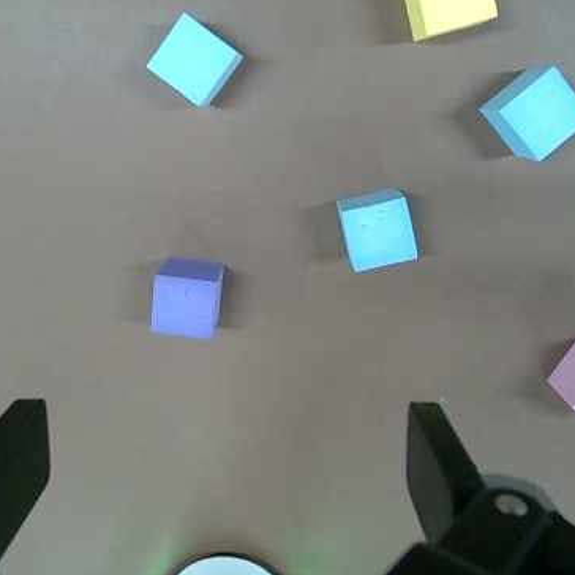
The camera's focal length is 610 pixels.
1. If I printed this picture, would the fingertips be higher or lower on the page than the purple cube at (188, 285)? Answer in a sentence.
The fingertips are lower in the picture.
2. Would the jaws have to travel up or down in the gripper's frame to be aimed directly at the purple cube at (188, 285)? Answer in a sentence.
Move down.
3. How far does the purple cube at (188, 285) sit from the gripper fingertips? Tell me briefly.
Around 42.7 centimeters to the purple cube at (188, 285).
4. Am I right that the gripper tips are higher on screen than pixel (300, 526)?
Yes.
